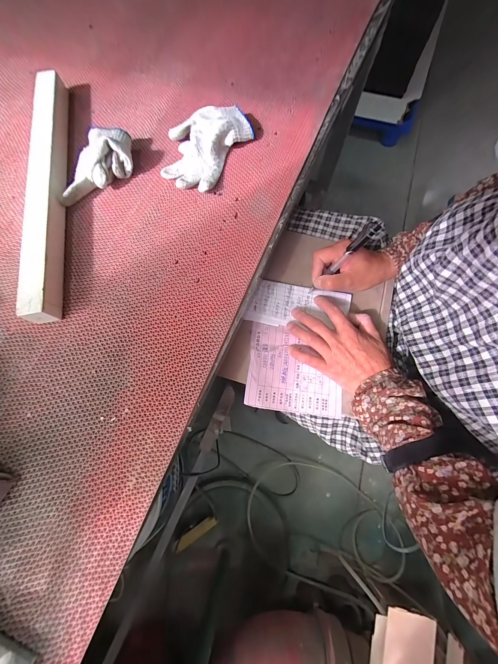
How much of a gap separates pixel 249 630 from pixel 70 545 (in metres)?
0.595

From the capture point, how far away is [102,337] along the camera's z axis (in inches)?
13.40

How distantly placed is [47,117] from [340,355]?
636 millimetres

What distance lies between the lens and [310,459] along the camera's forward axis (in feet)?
3.046

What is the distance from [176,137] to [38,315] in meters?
0.364

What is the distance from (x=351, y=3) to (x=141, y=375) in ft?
2.670

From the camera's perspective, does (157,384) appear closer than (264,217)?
Yes

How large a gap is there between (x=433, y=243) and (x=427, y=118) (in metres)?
1.509

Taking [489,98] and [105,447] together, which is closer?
[105,447]

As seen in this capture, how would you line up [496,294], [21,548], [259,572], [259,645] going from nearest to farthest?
1. [496,294]
2. [21,548]
3. [259,645]
4. [259,572]

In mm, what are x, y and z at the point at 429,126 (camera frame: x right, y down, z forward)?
(909, -1036, 1228)

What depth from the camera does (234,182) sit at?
1.337ft

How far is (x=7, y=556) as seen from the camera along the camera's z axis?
0.889 feet

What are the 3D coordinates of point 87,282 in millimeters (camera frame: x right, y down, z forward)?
(-242, -75, 364)

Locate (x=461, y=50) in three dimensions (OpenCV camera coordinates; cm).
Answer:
(94.2, -125.0, 108.1)

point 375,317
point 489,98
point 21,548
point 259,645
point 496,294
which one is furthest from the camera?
point 489,98

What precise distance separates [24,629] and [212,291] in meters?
0.422

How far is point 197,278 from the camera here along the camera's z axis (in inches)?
14.32

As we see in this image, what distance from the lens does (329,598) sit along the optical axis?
0.724m

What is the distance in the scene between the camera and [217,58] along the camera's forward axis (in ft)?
2.164

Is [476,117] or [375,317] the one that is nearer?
[375,317]

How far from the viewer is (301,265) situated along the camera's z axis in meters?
0.432

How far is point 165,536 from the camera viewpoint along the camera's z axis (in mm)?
724
